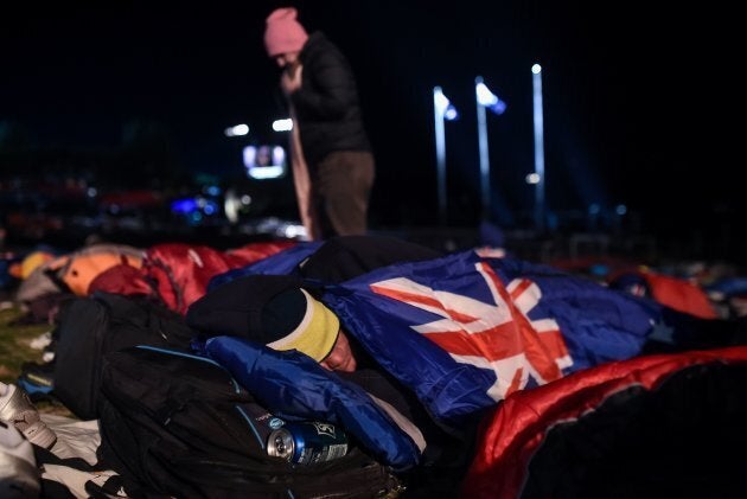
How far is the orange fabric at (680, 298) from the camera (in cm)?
335.5
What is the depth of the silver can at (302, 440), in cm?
153.6
